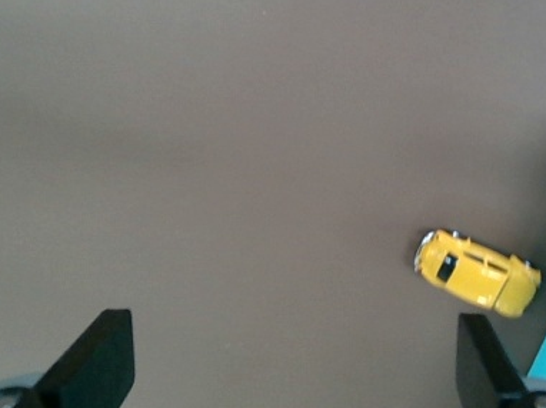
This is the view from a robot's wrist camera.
What's the minimum gripper opening that fits around the yellow beetle car? I need it in cm.
4.8 cm
Distance of the yellow beetle car from the lens? I need it in cm.
45.8 cm
how big is the yellow beetle car lengthwise
I need it in cm.
10.6 cm
